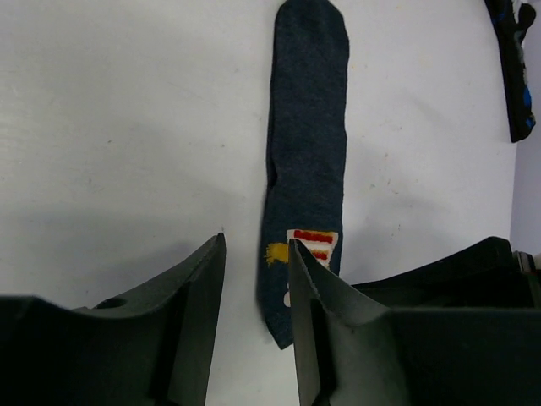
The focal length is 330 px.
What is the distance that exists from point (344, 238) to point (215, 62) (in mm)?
175

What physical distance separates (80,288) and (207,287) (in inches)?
3.29

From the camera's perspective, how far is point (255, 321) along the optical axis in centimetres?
22.5

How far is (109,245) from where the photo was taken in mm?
162

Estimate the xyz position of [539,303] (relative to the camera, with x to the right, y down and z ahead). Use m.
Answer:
(0.140, 0.051, 0.170)

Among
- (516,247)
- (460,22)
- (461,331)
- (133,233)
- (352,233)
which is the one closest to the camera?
(461,331)

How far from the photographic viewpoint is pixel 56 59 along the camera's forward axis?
0.14 meters

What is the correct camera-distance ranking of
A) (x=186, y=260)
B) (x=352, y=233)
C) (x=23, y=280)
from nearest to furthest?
(x=186, y=260), (x=23, y=280), (x=352, y=233)

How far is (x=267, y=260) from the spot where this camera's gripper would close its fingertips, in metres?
0.07

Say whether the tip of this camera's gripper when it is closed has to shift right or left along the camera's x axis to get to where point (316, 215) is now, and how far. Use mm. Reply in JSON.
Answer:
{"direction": "right", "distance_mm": 41}

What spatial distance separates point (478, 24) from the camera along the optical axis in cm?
48.9

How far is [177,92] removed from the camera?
0.593 feet

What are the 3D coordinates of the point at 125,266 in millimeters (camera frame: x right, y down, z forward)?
(-73, 31, 167)

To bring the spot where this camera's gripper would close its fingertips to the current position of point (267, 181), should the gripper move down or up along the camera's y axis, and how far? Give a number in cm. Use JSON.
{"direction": "up", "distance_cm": 3.4}

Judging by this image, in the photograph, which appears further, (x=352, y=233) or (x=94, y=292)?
(x=352, y=233)

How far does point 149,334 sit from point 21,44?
0.472 feet

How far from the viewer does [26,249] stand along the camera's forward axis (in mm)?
140

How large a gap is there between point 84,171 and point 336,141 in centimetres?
17.9

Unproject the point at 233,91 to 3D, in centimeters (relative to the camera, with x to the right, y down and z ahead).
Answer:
(-2.2, -7.0, 20.5)

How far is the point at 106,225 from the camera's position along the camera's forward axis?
0.525 feet

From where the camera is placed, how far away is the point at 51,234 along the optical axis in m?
0.15

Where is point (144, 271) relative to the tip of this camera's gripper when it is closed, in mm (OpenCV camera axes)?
(-60, 17, 24)

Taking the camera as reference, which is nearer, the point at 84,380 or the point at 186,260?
the point at 84,380

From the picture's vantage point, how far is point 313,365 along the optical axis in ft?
0.21

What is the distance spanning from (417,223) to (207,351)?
328 mm

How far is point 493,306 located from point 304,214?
127mm

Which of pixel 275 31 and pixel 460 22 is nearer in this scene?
pixel 275 31
